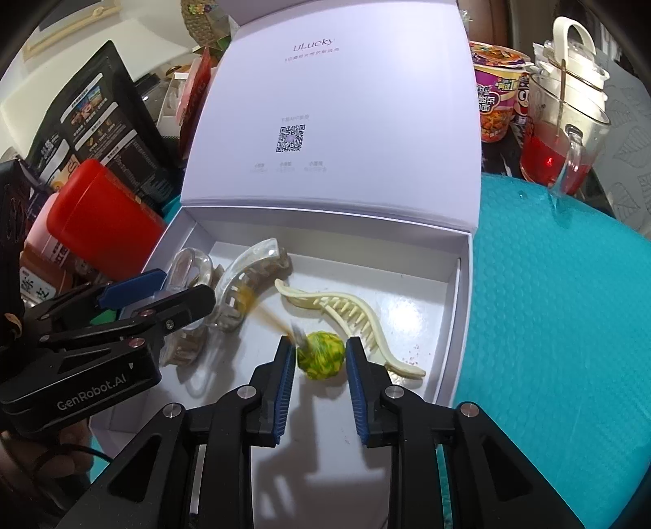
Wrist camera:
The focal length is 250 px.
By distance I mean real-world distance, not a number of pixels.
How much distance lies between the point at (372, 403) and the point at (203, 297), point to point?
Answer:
0.107 metres
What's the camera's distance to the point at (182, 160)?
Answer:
0.254 metres
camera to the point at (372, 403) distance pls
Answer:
0.071 metres
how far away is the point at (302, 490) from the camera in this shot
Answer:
0.115 metres
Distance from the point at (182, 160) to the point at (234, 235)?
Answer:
0.158 metres
